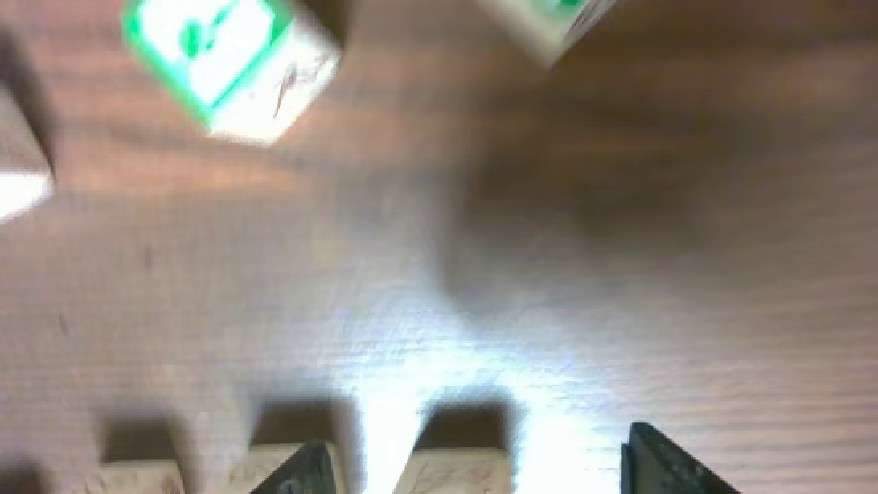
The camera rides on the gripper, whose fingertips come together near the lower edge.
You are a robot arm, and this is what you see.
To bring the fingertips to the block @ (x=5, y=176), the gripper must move 13 centimetres left, 4 centimetres up and 7 centimetres forward.
